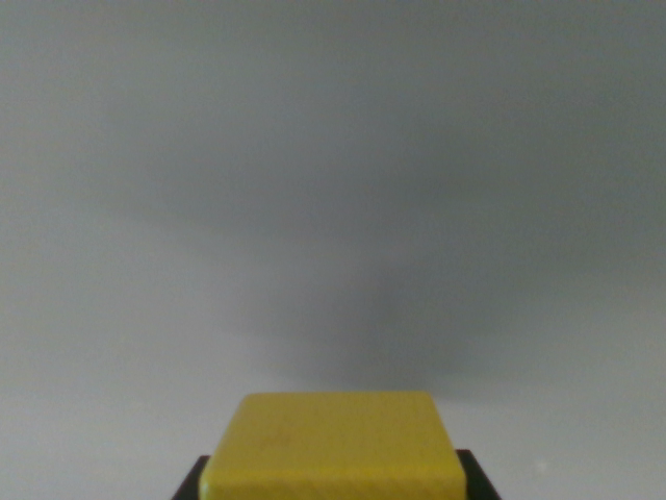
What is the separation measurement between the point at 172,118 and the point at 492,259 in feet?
0.336

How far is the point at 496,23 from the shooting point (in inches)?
7.11

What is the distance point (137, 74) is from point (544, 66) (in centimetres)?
11.6

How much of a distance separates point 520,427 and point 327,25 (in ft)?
0.431

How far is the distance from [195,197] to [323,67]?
53mm

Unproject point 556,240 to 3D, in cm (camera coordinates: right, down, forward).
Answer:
(6.4, -0.5, 18.7)

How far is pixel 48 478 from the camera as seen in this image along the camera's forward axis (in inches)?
7.76

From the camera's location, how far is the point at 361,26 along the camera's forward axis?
181 mm

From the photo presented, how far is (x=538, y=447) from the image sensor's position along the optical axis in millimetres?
194

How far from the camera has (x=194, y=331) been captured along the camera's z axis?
19.2 centimetres

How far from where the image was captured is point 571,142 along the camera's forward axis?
18.4cm

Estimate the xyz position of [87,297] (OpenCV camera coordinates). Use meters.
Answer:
(-0.074, 0.012, 0.191)

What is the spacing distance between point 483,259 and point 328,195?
0.163 ft

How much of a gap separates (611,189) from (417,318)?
0.220ft

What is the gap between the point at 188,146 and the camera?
7.31 inches

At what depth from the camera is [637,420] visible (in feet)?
0.630

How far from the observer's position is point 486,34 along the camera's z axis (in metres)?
0.181

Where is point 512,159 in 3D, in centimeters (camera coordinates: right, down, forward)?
(5.1, -2.8, 18.5)
